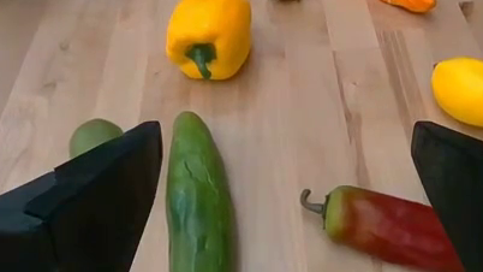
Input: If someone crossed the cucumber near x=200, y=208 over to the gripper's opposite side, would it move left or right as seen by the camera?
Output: Right
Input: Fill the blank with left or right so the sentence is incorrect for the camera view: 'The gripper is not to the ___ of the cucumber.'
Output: Right
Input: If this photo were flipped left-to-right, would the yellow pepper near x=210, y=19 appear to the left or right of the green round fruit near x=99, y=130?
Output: Left
